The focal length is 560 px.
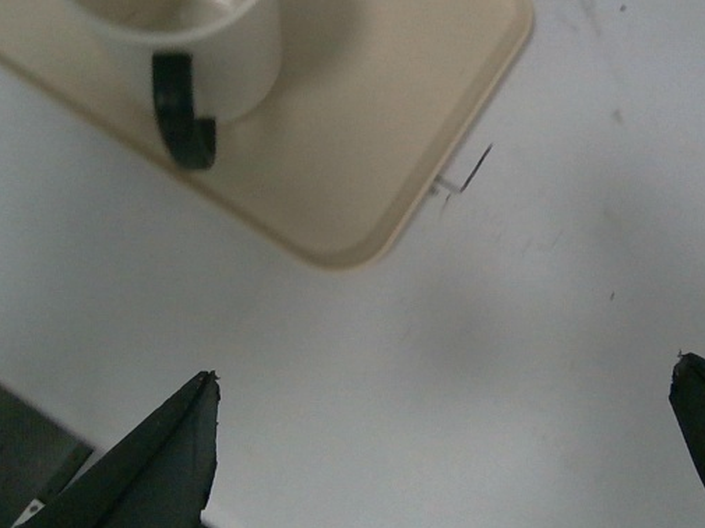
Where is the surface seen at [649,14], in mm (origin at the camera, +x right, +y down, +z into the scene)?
(193, -162, 346)

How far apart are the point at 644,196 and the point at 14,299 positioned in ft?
1.14

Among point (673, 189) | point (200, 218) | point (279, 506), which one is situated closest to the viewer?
point (279, 506)

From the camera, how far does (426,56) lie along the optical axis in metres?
0.33

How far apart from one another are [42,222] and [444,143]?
0.22 m

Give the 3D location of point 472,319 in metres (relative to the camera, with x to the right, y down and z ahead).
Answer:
(0.065, 0.029, 0.297)

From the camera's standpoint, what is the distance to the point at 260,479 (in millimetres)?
275

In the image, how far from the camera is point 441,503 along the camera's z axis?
0.28m

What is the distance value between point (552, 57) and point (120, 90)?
254 mm

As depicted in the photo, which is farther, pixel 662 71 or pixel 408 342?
pixel 662 71

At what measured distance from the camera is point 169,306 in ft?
0.95

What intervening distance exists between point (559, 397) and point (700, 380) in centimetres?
21.3

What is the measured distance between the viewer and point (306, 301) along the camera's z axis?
0.29m

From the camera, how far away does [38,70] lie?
309 mm

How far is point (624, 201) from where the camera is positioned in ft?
1.04

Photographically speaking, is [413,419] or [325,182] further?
[325,182]

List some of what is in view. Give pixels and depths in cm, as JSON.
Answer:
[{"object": "mug", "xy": [168, 6], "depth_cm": 31.8}, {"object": "handle", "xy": [184, 119], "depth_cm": 23.4}]

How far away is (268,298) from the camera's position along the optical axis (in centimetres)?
29.2
